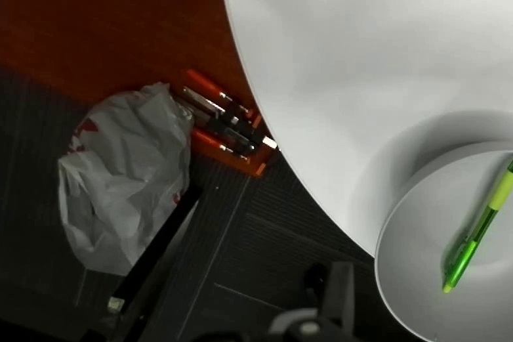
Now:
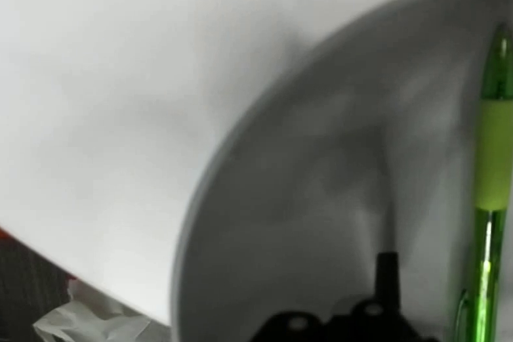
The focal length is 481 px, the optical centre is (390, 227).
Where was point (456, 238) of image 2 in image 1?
[468, 213]
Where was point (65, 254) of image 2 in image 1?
[299, 162]
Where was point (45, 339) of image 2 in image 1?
[60, 172]
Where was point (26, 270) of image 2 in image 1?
[15, 101]
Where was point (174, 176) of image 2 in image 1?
[366, 148]
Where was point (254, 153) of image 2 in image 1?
[437, 168]
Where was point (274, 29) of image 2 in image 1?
[436, 110]
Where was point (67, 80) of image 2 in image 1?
[345, 96]
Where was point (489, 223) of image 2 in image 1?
[486, 213]
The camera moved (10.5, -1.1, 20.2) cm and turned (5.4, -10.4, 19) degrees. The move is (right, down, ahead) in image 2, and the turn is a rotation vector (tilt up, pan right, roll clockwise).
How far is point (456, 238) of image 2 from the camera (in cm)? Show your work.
Same point in image 1: (468, 213)
Lens distortion: small
With the camera's turn undone = (468, 213) rotated by (-5.4, 10.4, -19) degrees = (558, 217)
Parallax in x = 558 − 456 = 102 px
Pixels from centre = 558 − 390 = 168 px
Depth = (focal length × move right − pixels from centre × move ahead) / parallax = (481 × 10.5 − 168 × 20.2) / 102 = (5050.5 − 3393.6) / 102 = 1656.9 / 102 = 16.2 cm
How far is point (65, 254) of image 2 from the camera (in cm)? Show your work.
Same point in image 1: (299, 162)
Lens distortion: small
With the camera's turn undone = (299, 162) rotated by (-5.4, 10.4, -19) degrees = (378, 226)
Parallax in x = 378 − 65 = 313 px
Pixels from centre = 378 − 390 = -12 px
Depth = (focal length × move right − pixels from centre × move ahead) / parallax = (481 × 10.5 − (-12) × 20.2) / 313 = (5050.5 − (-242.4)) / 313 = 5292.9 / 313 = 16.9 cm
